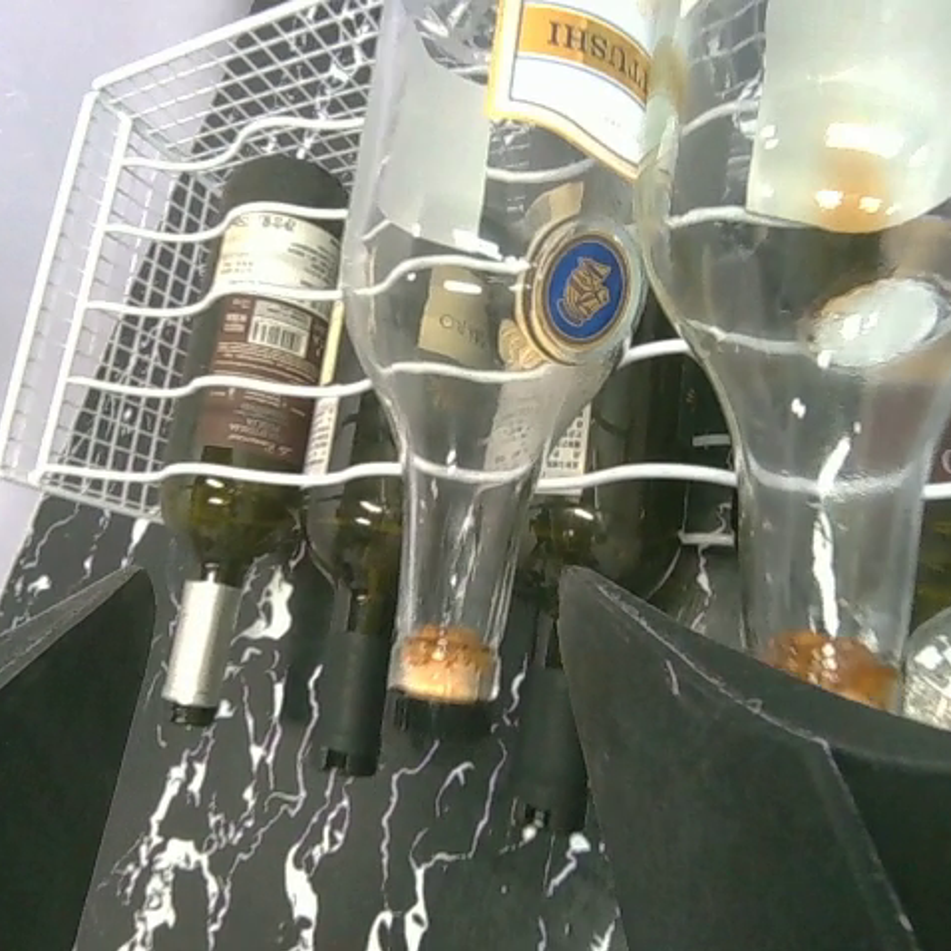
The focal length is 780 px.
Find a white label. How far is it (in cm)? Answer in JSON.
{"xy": [570, 68], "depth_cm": 19.9}
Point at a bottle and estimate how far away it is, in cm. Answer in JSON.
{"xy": [229, 522], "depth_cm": 38.0}
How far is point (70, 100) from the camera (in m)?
0.550
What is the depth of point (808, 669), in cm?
14.9
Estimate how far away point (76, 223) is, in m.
0.577
